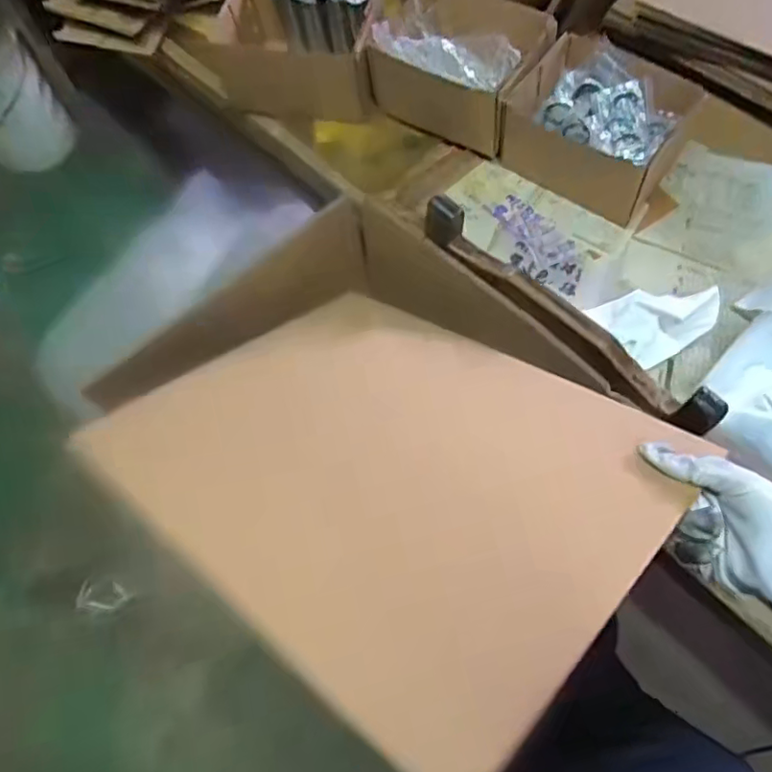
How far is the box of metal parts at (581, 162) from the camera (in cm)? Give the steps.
Edges: (516, 84), (672, 165)
Physical span ≈ 21.7 cm
Span in pixels = sqrt((672 - 516)^2 + (165 - 84)^2) = 176 px
Focal length ≈ 570 px
Distance from the camera = focal length * physical span / span in pixels = 570 * 21.7 / 176 = 70.3 cm
